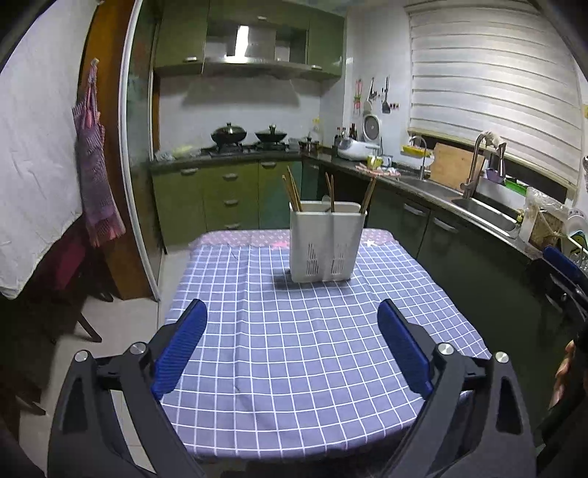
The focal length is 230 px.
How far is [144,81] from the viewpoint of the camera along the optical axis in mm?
1094

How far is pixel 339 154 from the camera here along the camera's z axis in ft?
5.646

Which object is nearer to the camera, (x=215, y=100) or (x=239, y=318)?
(x=239, y=318)

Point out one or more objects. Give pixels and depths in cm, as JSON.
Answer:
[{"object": "white utensil holder", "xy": [327, 243], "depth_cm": 43.1}]

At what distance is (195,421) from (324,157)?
1.846m

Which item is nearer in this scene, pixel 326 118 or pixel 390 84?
pixel 390 84

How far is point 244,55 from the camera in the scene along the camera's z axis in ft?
4.785

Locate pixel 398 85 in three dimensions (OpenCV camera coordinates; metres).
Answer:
(0.867, -1.271, 1.362)

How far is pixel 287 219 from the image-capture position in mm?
2142

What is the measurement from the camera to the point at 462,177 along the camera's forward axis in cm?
106.7

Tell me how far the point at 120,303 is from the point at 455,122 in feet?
8.679

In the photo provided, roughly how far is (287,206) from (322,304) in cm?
170.7

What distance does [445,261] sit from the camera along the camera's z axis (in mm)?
819

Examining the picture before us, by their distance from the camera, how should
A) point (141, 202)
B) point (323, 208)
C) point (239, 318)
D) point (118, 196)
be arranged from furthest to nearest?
point (141, 202), point (118, 196), point (323, 208), point (239, 318)

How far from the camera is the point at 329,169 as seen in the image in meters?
1.549

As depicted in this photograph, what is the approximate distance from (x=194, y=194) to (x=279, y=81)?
4.854 feet

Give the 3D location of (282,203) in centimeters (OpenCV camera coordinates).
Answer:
(-8.3, -34.5, 203.3)

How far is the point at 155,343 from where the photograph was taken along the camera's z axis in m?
0.073
